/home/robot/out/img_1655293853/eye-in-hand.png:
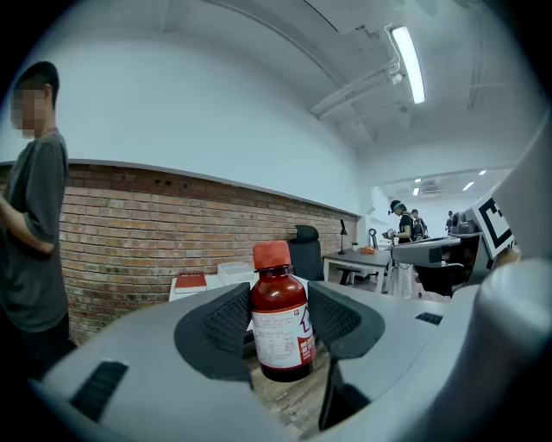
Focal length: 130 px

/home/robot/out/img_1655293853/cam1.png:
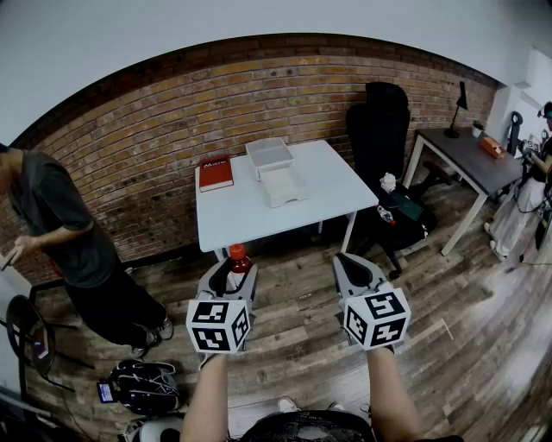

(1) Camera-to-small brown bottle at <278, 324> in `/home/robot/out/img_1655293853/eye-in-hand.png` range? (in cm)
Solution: 7.7
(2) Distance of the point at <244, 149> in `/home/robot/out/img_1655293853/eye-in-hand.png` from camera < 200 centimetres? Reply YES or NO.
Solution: YES
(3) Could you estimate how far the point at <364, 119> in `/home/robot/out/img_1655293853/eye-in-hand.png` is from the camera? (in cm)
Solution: 183.5
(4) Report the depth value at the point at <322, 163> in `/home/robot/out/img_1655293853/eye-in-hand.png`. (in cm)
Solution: 150.1
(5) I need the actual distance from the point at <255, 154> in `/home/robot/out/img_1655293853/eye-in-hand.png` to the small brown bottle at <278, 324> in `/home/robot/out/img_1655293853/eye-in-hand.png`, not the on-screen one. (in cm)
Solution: 102.1
